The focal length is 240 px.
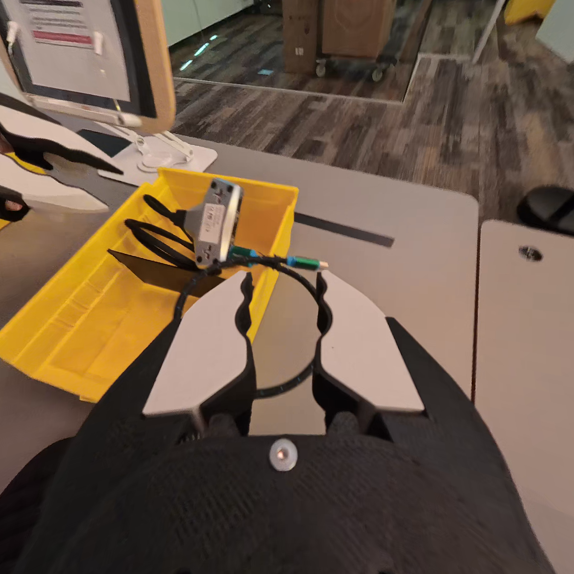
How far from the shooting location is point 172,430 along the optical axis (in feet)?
0.191

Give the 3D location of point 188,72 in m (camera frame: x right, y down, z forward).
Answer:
(-1.170, -2.551, 2.868)

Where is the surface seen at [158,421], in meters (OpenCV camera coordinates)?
(-0.032, 0.034, 0.060)

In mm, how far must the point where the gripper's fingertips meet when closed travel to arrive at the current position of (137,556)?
120

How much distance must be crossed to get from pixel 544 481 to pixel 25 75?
0.889 meters

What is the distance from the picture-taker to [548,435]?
27.1cm

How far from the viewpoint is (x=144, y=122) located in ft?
1.169

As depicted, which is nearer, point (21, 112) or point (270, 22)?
point (21, 112)

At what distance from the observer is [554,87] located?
2.197m

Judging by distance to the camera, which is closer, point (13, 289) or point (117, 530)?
point (117, 530)

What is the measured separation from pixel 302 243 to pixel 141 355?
342 millimetres

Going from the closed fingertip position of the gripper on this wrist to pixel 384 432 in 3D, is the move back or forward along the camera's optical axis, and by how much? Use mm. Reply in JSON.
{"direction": "back", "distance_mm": 86}

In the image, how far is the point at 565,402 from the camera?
0.287 m

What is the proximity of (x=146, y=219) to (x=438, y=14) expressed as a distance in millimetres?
5755

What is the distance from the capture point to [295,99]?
2338 millimetres

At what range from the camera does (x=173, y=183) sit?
36.0cm

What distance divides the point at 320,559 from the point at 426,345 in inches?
12.47

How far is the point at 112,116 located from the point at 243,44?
4376 millimetres

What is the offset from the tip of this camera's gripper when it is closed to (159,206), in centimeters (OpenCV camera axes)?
(-16.5, -9.9, 16.9)

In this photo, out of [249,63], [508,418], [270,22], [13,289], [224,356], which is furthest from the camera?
[270,22]

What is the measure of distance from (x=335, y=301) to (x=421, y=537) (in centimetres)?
7.2

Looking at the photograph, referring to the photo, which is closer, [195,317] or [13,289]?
[195,317]

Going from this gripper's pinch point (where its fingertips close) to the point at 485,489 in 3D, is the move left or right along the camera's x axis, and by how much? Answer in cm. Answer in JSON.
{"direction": "right", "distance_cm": 4.1}

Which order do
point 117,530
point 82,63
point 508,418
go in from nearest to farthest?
point 117,530, point 508,418, point 82,63

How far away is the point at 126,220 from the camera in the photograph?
0.965 ft

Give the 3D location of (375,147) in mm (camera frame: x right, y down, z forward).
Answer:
(670, -1055, 1821)

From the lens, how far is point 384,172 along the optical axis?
1.649 meters
